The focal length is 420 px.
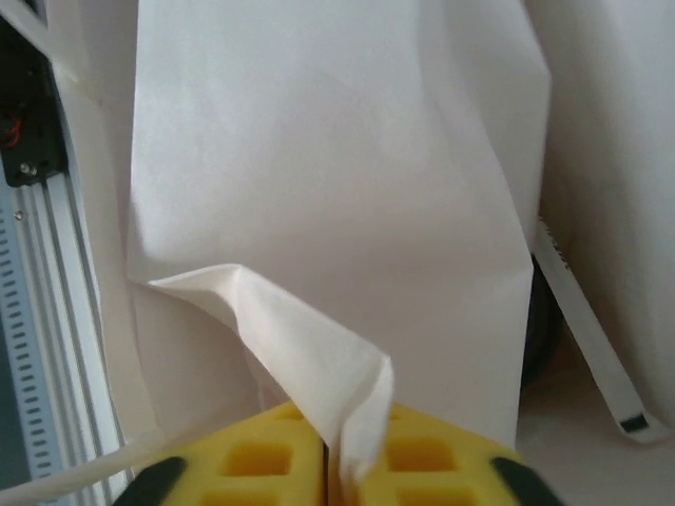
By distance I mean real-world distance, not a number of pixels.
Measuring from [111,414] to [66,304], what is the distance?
0.117 m

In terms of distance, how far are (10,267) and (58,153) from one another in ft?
0.432

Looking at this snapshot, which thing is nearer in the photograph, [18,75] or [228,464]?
[228,464]

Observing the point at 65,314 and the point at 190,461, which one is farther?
the point at 65,314

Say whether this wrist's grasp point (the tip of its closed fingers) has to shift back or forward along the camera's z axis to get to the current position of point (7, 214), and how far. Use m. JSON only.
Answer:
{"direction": "forward", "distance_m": 0.336}

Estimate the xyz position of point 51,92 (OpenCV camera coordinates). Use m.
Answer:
(-0.291, -0.168, 0.416)

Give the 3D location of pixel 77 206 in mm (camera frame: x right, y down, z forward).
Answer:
(-258, -51, 408)

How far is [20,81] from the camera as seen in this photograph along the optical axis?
1.311 feet

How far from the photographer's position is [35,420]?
1.358 feet

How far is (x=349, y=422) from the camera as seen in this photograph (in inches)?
2.64

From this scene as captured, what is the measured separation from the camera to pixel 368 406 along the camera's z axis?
67 millimetres

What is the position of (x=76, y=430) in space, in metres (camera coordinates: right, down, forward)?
(-0.255, 0.169, 0.401)

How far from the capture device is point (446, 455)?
70 mm

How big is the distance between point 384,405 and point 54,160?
0.463 metres

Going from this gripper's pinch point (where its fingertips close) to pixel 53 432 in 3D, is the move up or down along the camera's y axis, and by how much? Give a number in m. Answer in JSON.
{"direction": "down", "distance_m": 0.139}

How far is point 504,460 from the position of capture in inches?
2.51

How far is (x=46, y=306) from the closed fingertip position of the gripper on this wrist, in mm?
435

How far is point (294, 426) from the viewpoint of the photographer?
0.075 m

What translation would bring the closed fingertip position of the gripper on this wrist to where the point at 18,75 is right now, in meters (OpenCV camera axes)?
(-0.309, -0.211, 0.304)

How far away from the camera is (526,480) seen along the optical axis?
0.059 m

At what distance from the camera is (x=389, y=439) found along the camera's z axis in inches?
2.74

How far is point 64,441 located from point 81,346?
0.096 metres

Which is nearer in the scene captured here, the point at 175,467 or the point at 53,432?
the point at 175,467

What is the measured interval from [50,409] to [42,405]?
10 millimetres
